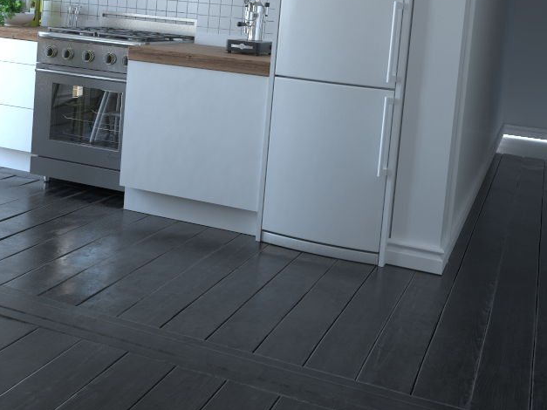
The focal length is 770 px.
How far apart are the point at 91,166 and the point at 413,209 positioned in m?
1.81

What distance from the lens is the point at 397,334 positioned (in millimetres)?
2945

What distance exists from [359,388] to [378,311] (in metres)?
0.64

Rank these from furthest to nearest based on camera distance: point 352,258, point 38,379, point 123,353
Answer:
point 352,258, point 123,353, point 38,379

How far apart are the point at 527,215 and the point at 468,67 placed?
1569 millimetres

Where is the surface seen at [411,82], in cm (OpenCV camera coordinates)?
(63, -55, 349)

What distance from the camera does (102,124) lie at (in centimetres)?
422

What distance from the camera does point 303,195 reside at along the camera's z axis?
3681 mm

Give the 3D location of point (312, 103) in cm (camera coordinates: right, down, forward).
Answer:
(18, -47, 357)

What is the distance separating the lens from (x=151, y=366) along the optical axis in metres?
2.51

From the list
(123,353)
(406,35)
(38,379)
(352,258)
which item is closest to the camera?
(38,379)

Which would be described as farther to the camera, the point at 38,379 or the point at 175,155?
the point at 175,155

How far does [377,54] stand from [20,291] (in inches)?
70.8

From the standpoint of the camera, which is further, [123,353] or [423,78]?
[423,78]

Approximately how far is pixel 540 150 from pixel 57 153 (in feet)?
15.9

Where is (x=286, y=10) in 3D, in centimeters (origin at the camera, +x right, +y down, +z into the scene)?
(7, -90, 353)

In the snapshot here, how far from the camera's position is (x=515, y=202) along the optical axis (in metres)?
5.13

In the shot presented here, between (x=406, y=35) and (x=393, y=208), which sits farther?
(x=393, y=208)

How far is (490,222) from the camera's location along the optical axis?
15.1ft

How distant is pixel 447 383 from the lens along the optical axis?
2624mm

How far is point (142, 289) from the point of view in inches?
122

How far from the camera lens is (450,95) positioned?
3.44m

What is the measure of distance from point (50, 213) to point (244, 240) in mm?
1013
